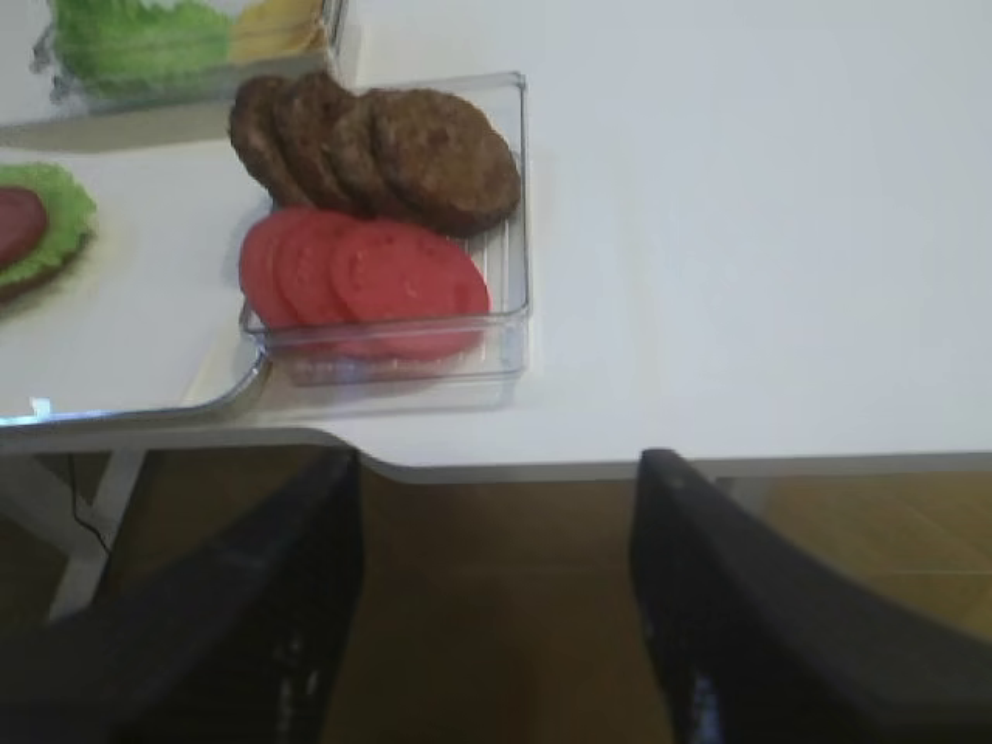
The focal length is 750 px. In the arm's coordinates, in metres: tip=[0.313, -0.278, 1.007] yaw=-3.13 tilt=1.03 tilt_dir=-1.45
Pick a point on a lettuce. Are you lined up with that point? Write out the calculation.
Lettuce: pixel (70, 208)
Spot straight below the gripper: (588, 734)
Offset right in the picture ≈ -0.284 m
Offset up in the picture ≈ 0.285 m
Picture right, in the arm's axes = (cos(yaw), sin(yaw)) = (cos(-3.13), sin(-3.13)) = (-1.000, -0.012)
Picture up, in the arm's axes = (-sin(yaw), cos(yaw)) = (0.012, -1.000)
Move = offset right × picture right + offset up × picture up = -0.284 × (-1.000, -0.012) + 0.285 × (0.012, -1.000) = (0.287, -0.282) m
Goal = tip + move = (0.313, -0.278) + (0.287, -0.282) = (0.600, -0.560) m
Length of the move = √(0.287² + (-0.282)²) = 0.402 m
Lined up (within 0.02 m)? 0.402 ≥ 0.02, so no
